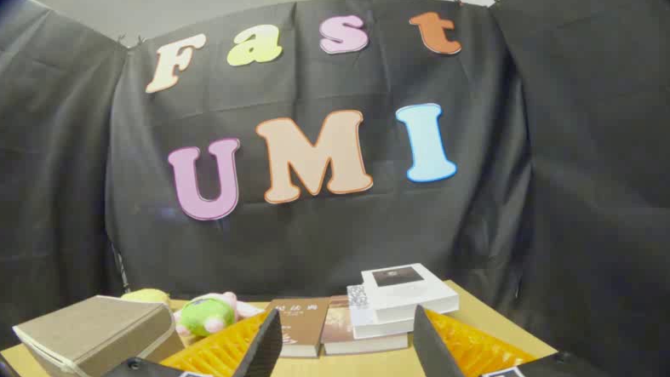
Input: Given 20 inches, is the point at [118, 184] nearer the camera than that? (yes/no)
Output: No
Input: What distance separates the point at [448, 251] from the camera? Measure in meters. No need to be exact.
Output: 0.87 meters
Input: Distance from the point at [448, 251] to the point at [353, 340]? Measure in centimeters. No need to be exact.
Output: 56 centimeters
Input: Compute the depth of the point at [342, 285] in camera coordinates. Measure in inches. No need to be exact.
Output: 36 inches
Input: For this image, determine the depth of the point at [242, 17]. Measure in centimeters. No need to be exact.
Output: 104 centimeters
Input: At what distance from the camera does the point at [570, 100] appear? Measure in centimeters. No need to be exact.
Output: 58 centimeters
